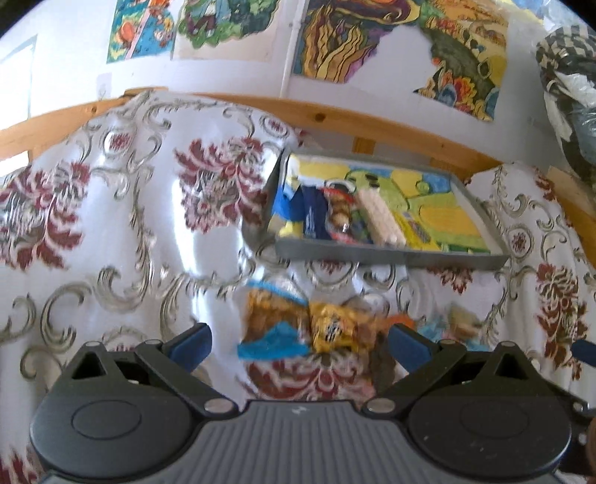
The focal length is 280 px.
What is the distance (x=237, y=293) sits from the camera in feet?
0.94

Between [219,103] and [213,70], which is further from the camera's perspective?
[213,70]

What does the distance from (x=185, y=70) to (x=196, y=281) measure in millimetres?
580

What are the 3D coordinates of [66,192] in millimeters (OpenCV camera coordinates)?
(-281, -79, 236)

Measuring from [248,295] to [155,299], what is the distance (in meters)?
0.10

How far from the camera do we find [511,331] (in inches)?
11.44

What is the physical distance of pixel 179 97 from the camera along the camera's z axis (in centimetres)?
38.9

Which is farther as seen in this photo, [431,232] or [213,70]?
[213,70]

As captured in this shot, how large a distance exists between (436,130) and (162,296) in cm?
67.2

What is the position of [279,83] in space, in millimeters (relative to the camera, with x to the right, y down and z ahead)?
(-49, -402, 544)

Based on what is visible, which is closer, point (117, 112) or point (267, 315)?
point (267, 315)

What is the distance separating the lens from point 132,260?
26.0 centimetres

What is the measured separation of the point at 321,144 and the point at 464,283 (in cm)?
40.5

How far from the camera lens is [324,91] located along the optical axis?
1.800 ft

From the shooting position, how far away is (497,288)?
0.33 m

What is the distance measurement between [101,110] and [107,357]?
1.868 feet

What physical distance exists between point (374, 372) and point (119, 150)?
0.43m

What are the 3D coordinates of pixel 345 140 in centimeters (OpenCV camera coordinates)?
(9.7, -25.4, 55.2)

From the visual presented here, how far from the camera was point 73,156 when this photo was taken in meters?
0.26

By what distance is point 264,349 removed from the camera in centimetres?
25.2

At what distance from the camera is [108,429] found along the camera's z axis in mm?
41

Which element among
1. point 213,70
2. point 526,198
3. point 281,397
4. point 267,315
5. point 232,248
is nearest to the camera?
point 281,397

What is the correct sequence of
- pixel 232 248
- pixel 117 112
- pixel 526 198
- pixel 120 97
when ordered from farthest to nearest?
pixel 120 97, pixel 526 198, pixel 117 112, pixel 232 248
